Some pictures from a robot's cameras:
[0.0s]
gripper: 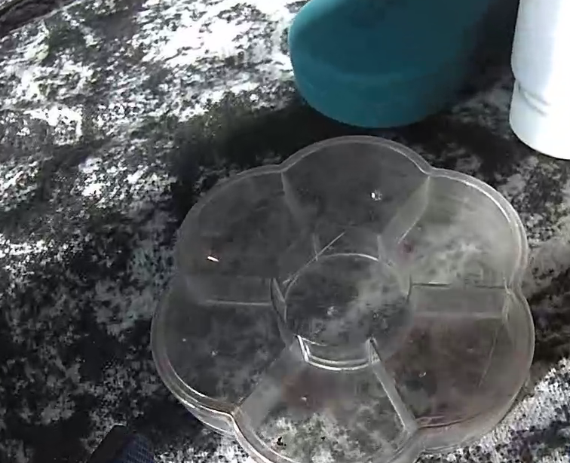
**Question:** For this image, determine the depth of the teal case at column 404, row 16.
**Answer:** Close to 170 millimetres.

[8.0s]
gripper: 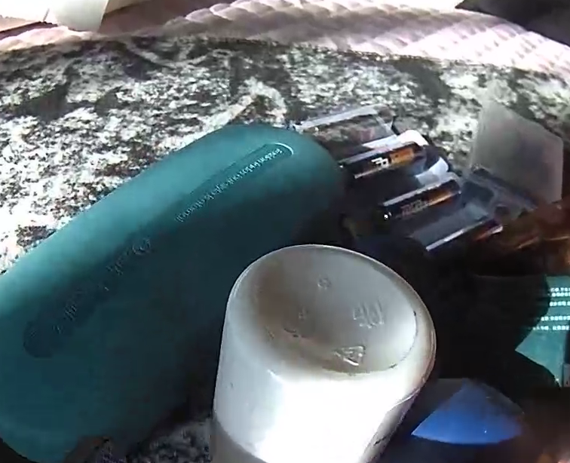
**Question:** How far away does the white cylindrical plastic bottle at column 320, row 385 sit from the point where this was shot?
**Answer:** 89 millimetres or so.

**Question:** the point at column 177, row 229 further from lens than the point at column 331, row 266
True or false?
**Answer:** True

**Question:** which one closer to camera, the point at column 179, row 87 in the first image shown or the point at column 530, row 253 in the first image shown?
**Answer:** It looks like the point at column 530, row 253 in the first image shown is nearer.

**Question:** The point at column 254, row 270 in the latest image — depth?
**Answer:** I'd say 105 millimetres.

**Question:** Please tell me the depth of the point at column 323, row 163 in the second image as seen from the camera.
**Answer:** About 204 millimetres from the camera.

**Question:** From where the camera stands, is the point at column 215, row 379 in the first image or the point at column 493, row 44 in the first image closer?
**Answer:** The point at column 215, row 379 in the first image is closer.

